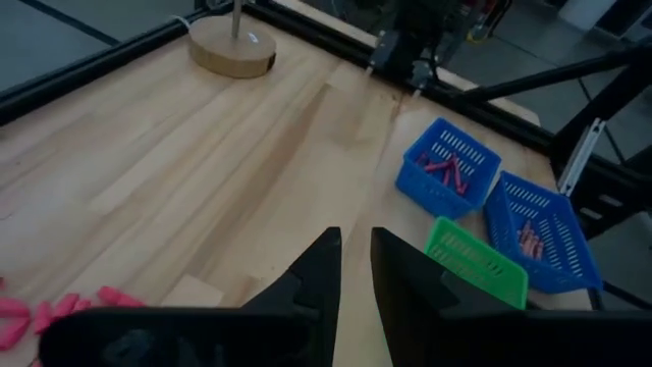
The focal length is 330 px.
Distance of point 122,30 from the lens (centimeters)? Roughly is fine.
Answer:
194 cm.
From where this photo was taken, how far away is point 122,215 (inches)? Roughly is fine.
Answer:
13 in.
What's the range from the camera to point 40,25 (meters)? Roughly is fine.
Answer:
1.74 m.
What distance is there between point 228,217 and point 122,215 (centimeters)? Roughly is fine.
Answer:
10 cm.
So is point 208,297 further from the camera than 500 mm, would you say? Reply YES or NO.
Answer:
NO.
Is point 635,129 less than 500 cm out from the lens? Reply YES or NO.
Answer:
YES.
